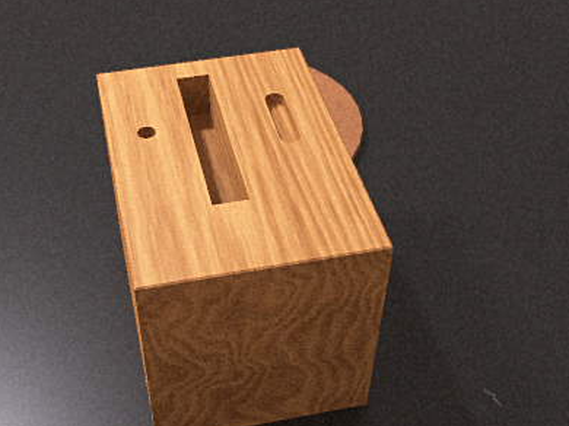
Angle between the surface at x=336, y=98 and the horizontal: 0 deg
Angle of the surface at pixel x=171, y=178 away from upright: 90 deg
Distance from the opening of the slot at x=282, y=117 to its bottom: 0.004m
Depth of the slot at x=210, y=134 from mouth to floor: 0.015m
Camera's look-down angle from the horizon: 44 deg
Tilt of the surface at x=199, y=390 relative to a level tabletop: 90 deg
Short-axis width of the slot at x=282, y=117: 0.006m
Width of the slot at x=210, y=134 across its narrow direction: 0.010m
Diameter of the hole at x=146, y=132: 0.006m
